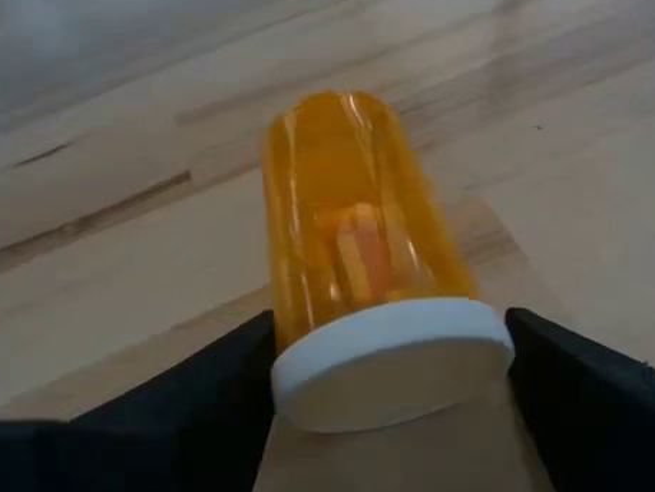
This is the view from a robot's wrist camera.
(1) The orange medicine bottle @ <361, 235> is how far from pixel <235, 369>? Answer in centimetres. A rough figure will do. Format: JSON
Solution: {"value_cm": 4}
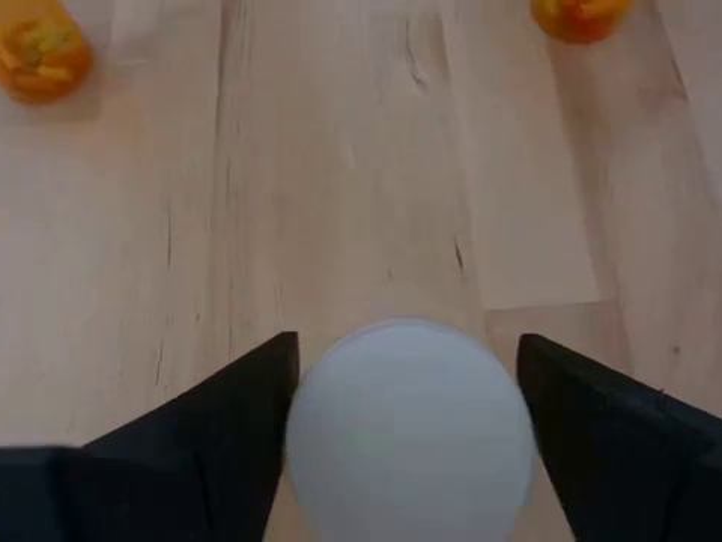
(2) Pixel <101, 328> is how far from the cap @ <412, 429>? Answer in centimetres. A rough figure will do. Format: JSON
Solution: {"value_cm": 12}
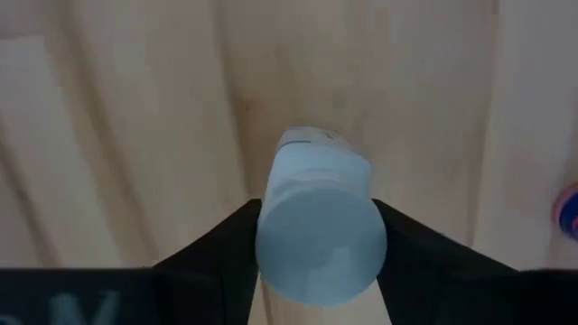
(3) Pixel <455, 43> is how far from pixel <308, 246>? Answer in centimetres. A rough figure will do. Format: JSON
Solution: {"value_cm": 14}
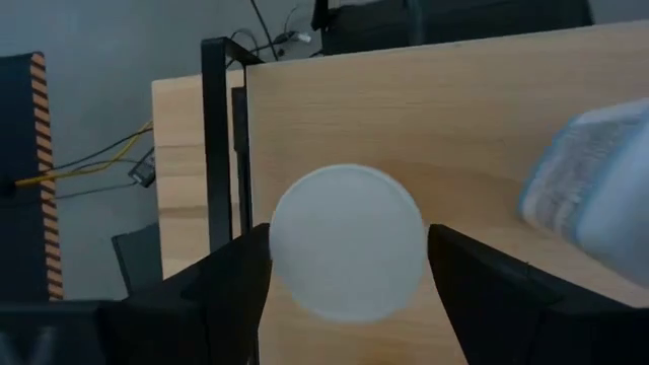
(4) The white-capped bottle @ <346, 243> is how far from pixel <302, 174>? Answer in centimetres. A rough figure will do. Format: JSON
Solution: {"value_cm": 7}
